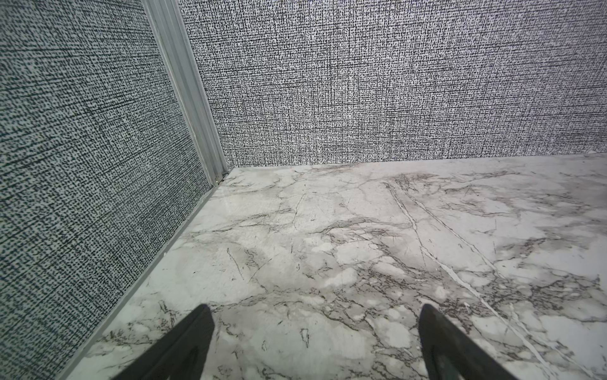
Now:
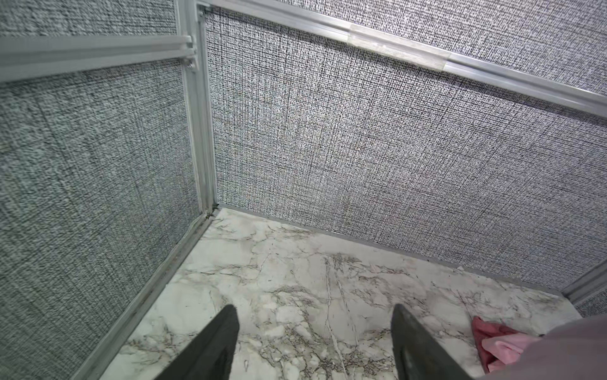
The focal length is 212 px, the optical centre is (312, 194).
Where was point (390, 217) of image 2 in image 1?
[460, 110]
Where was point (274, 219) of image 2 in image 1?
[300, 165]
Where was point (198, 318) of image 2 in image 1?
[213, 283]
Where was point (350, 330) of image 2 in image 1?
[469, 253]
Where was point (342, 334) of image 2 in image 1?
[459, 260]
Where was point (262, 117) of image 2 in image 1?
[249, 11]
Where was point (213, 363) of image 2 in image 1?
on the gripper
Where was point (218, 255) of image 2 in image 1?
[234, 209]
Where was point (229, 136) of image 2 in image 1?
[218, 62]
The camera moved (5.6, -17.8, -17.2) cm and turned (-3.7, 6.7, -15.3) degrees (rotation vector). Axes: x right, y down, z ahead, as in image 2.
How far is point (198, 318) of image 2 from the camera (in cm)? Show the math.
In image 1: (213, 283)
Lens distortion: small, but non-square pixels can throw off triangulation
Depth by eye ~ 41.0 cm
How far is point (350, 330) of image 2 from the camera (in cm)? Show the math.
In image 1: (469, 253)
Lens distortion: small, but non-square pixels can throw off triangulation
Depth by eye ~ 45.2 cm
